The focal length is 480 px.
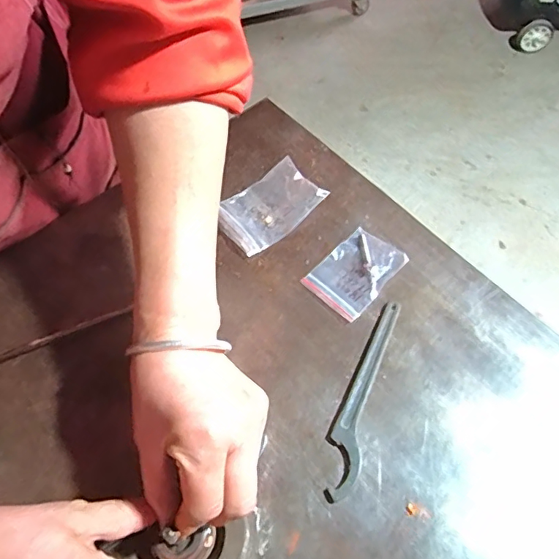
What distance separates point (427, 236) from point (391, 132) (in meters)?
1.228

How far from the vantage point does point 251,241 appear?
17.47 inches

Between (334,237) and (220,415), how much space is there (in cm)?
22.6

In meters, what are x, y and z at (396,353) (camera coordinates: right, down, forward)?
(0.096, 0.060, 0.390)

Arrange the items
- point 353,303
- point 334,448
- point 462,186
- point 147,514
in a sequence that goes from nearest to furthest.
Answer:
point 147,514
point 334,448
point 353,303
point 462,186

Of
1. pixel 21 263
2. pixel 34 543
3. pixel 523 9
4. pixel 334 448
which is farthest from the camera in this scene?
pixel 523 9

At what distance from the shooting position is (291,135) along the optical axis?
522mm

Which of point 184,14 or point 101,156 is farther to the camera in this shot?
point 101,156

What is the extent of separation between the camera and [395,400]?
0.370 metres

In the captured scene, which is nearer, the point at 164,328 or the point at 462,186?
the point at 164,328

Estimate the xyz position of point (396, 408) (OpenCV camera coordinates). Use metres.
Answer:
(0.091, 0.100, 0.367)

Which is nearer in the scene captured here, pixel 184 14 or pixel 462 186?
pixel 184 14

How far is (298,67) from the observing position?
1.733m

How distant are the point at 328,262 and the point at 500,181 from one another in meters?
1.194

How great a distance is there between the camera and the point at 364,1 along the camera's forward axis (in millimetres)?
1820

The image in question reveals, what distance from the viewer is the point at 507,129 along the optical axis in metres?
1.517

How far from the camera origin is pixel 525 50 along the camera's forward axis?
1.700 m

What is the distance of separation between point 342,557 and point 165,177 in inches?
10.93

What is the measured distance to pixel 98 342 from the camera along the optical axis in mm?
402

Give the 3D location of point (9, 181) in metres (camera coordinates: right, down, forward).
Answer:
(-0.214, -0.078, 0.382)

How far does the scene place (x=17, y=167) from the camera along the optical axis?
389 millimetres

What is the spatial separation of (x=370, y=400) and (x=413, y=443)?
0.043 metres

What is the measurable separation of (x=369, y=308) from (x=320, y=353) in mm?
61
